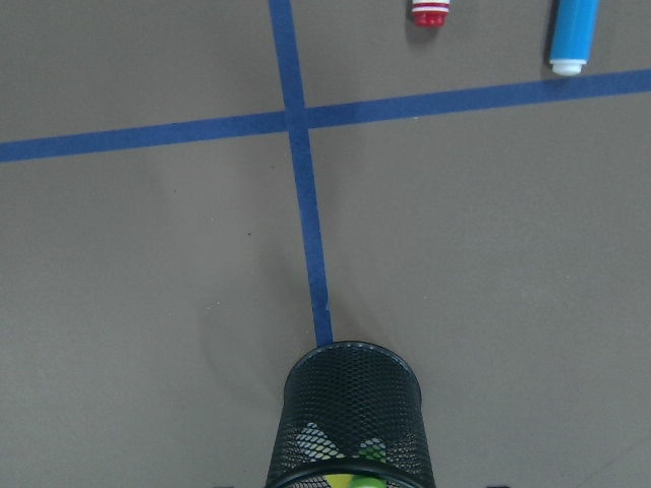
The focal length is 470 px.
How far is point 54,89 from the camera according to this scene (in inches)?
9.26

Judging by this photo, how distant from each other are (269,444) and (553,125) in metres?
0.248

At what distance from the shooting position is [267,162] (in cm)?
24.0

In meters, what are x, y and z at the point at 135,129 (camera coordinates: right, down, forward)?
(-0.096, -0.059, 0.239)

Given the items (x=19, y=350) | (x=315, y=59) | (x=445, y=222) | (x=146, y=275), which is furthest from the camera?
(x=19, y=350)

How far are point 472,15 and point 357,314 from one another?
160 millimetres

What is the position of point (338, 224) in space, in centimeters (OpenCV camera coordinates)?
(0.7, -1.1, 24.9)

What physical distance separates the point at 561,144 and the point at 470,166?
44mm

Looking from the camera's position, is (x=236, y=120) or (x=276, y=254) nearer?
(x=236, y=120)

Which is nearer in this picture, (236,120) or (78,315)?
(236,120)

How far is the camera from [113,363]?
0.289 meters

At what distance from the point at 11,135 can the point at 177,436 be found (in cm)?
20.3

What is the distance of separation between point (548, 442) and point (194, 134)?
272mm

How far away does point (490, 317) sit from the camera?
26.1cm

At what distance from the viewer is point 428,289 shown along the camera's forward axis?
258 millimetres

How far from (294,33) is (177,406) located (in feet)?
0.749

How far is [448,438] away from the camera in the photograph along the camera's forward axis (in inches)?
11.46

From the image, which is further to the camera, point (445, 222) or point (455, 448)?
point (455, 448)

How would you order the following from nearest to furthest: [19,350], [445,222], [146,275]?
[445,222] → [146,275] → [19,350]

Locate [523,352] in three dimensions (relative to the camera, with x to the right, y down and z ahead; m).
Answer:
(0.112, 0.060, 0.267)

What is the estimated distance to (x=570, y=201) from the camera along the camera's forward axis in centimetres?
23.6

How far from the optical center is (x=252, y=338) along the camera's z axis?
0.277 meters

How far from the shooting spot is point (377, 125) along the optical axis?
0.230m
